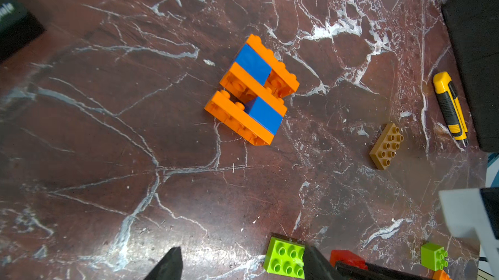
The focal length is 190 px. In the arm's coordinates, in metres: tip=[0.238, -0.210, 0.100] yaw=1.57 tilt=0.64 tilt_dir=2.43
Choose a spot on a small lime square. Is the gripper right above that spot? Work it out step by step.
Small lime square: at (434, 255)
Going straight down, the gripper lands at: (200, 207)
Error right in the image ≈ 0.385 m
Error up in the image ≈ -0.119 m
Image right, in the arm's axes = (cos(yaw), sin(yaw)) = (cos(1.57), sin(1.57)) = (0.001, 1.000)
Image up, in the arm's axes = (-sin(yaw), cos(yaw)) = (-1.000, 0.001)
Move = error right × image right + error up × image up = 0.385 × (0.001, 1.000) + (-0.119) × (-1.000, 0.001) = (0.119, 0.385) m
New position = tip + move = (0.238, -0.210) + (0.119, 0.385) = (0.357, 0.175) m
Length of the move = √(0.119² + 0.385²) = 0.403 m
Lined up (within 0.02 m)? 0.403 ≥ 0.02, so no
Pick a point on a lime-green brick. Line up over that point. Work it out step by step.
Lime-green brick: at (286, 260)
Going straight down, the gripper lands at: (200, 207)
Error right in the image ≈ 0.089 m
Error up in the image ≈ -0.062 m
Image right, in the arm's axes = (cos(yaw), sin(yaw)) = (cos(1.57), sin(1.57)) = (0.001, 1.000)
Image up, in the arm's axes = (-sin(yaw), cos(yaw)) = (-1.000, 0.001)
Move = error right × image right + error up × image up = 0.089 × (0.001, 1.000) + (-0.062) × (-1.000, 0.001) = (0.062, 0.089) m
New position = tip + move = (0.238, -0.210) + (0.062, 0.089) = (0.300, -0.121) m
Length of the move = √(0.062² + 0.089²) = 0.108 m
Lined up before the move (within 0.02 m)? 0.108 ≥ 0.02, so no
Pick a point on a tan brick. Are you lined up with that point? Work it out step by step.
Tan brick: at (386, 146)
Going straight down, the gripper lands at: (200, 207)
Error right in the image ≈ 0.265 m
Error up in the image ≈ 0.054 m
Image right, in the arm's axes = (cos(yaw), sin(yaw)) = (cos(1.57), sin(1.57)) = (0.001, 1.000)
Image up, in the arm's axes = (-sin(yaw), cos(yaw)) = (-1.000, 0.001)
Move = error right × image right + error up × image up = 0.265 × (0.001, 1.000) + 0.054 × (-1.000, 0.001) = (-0.054, 0.265) m
New position = tip + move = (0.238, -0.210) + (-0.054, 0.265) = (0.184, 0.055) m
Length of the move = √((-0.054)² + 0.265²) = 0.270 m
Lined up (within 0.02 m)? 0.270 ≥ 0.02, so no
